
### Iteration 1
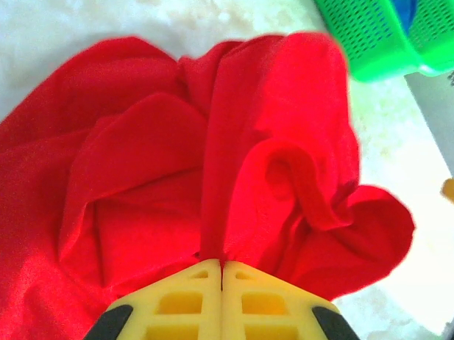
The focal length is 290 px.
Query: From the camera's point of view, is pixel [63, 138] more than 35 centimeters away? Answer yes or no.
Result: No
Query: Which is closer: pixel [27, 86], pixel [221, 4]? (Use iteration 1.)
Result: Pixel [27, 86]
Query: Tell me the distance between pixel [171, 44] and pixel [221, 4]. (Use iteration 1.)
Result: 10.1 centimeters

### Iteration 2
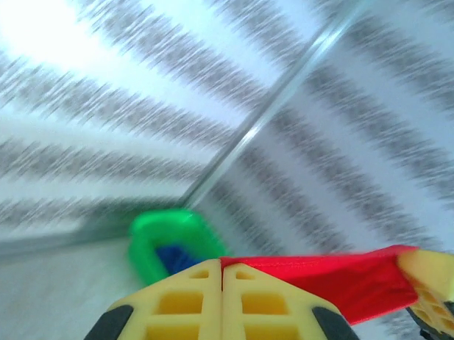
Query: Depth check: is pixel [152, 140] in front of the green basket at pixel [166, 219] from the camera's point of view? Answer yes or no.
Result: Yes
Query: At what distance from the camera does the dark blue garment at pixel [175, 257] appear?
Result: 71.3 centimeters
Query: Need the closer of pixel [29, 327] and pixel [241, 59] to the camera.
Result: Pixel [29, 327]
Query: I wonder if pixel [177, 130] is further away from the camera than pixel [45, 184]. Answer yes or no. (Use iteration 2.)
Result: Yes
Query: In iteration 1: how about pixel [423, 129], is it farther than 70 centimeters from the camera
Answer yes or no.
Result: No
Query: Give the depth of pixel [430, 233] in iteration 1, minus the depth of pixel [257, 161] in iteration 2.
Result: -36.0 centimeters
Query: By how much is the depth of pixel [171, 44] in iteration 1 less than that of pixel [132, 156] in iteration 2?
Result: 32.1 centimeters
